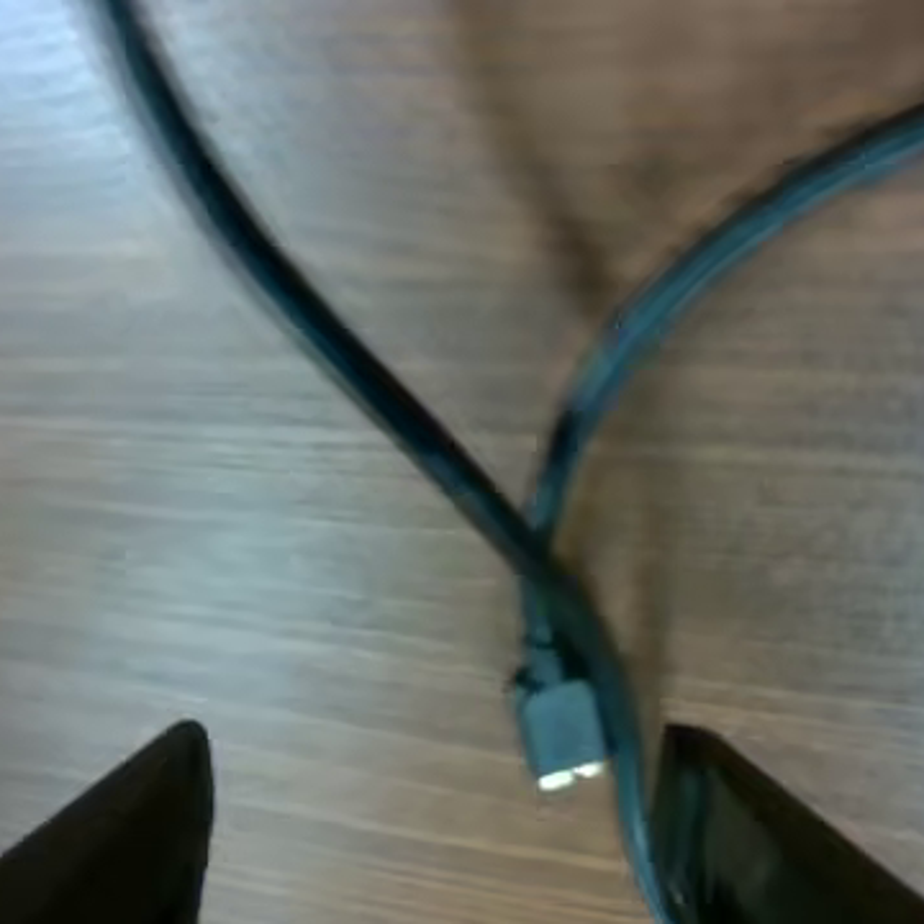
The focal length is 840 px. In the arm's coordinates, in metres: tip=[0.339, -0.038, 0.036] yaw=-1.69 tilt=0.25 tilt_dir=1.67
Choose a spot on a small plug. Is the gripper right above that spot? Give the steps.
Small plug: pixel (560, 732)
Going straight down, the gripper lands at: (513, 553)
Error right in the picture ~ 0.010 m
Error up in the picture ~ -0.033 m
Picture right, in the arm's axes = (cos(yaw), sin(yaw)) = (cos(-1.69), sin(-1.69)) = (-0.119, -0.993)
Picture up, in the arm's axes = (-sin(yaw), cos(yaw)) = (0.993, -0.119)
Move = error right * picture right + error up * picture up = 0.010 * (-0.119, -0.993) + (-0.033) * (0.993, -0.119) = (-0.034, -0.006) m
Target = tip + move = (0.339, -0.038) + (-0.034, -0.006) = (0.305, -0.044) m
Length of the move = sqrt((-0.034)**2 + (-0.006)**2) = 0.035 m
Lined up (within 0.02 m)? 0.035 >= 0.02, so no
